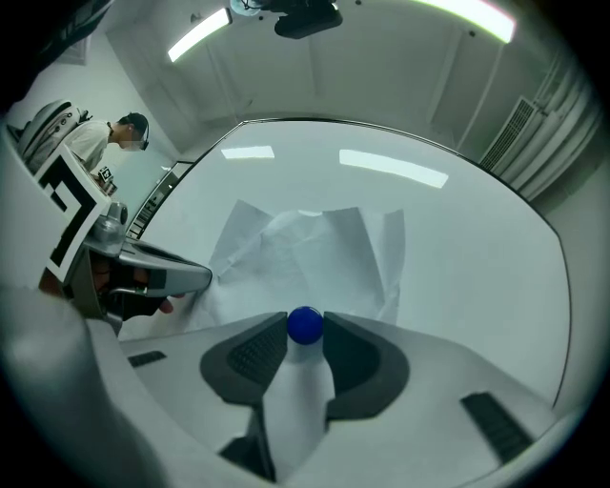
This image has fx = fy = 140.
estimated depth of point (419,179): 184 millimeters
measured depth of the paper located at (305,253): 154 millimeters
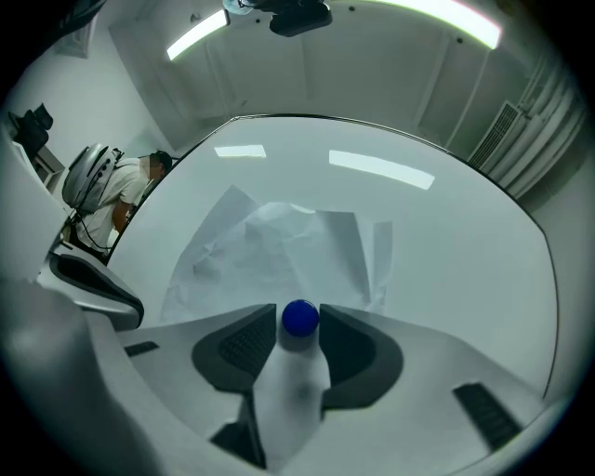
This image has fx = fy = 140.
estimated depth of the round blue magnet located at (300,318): 113 millimeters
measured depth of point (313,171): 187 millimeters
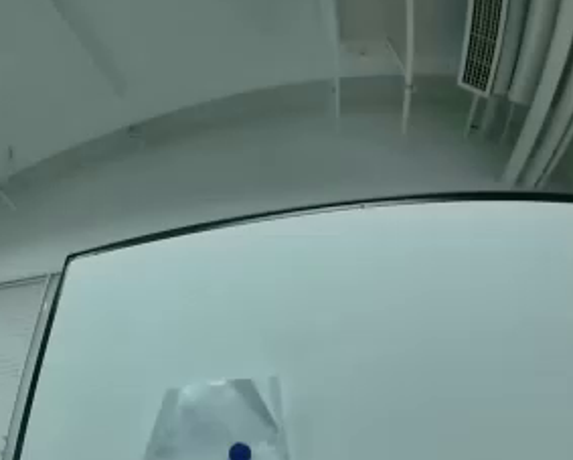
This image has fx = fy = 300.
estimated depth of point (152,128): 2142 millimeters
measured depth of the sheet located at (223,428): 342 millimeters
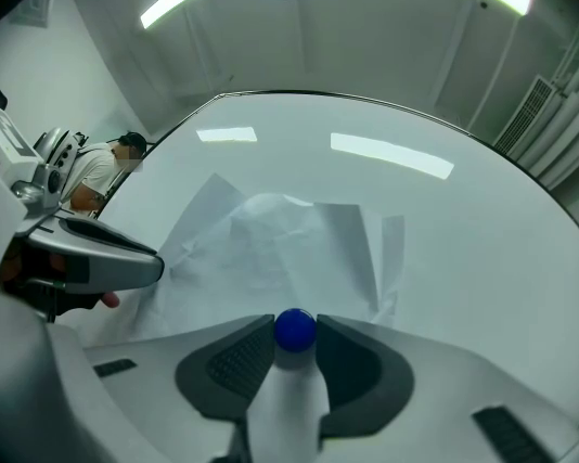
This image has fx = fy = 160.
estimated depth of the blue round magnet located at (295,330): 104 millimeters
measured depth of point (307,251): 128 millimeters
